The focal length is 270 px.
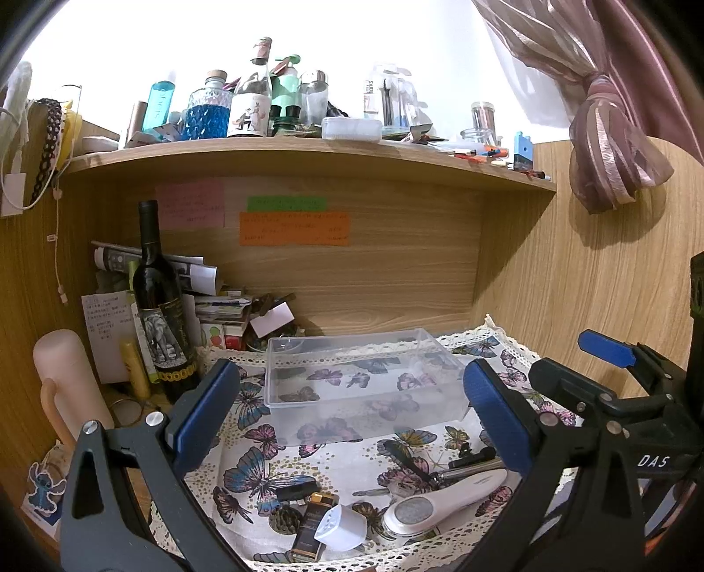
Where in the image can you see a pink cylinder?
(67,387)

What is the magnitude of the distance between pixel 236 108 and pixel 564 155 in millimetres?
507

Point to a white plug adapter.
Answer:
(341,528)

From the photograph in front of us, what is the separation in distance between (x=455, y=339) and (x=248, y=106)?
1.817 feet

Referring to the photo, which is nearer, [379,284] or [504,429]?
[504,429]

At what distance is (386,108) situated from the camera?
0.420 m

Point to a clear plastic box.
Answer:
(360,387)

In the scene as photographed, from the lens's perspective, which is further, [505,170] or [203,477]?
[505,170]

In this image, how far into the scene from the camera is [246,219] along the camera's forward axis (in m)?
0.453

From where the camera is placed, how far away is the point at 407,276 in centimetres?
56.5

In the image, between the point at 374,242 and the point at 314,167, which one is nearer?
the point at 314,167

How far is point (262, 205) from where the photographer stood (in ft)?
1.491

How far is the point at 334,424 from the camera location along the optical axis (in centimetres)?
27.6

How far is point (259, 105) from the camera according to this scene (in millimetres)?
253

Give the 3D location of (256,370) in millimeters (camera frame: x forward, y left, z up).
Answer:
(401, 154, -138)

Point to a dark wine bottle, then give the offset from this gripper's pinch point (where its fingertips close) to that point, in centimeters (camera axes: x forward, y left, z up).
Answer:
(160, 308), offset (14.4, 23.9, 0.5)

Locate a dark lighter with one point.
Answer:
(309, 528)

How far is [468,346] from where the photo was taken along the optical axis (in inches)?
20.61

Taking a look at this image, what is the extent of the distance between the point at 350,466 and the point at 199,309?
0.295m

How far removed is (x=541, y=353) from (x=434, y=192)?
1.277ft

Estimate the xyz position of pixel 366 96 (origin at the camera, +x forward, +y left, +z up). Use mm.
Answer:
(407, -25, 342)

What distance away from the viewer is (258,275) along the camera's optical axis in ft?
1.594

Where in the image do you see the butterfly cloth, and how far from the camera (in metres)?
(246, 465), 0.232 metres
